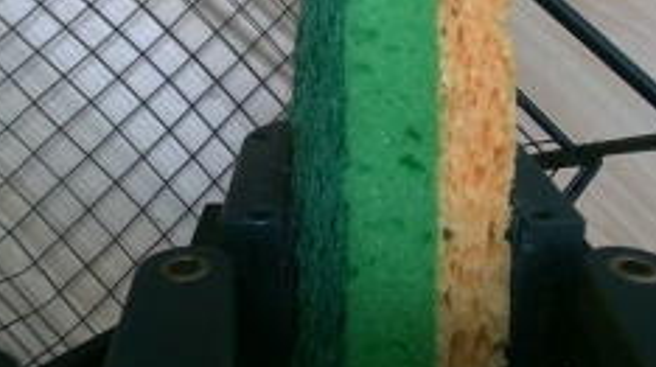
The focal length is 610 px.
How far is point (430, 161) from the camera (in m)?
0.069
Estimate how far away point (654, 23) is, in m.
0.261
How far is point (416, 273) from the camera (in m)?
0.069
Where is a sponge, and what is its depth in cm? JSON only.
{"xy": [405, 79], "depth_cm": 7.1}
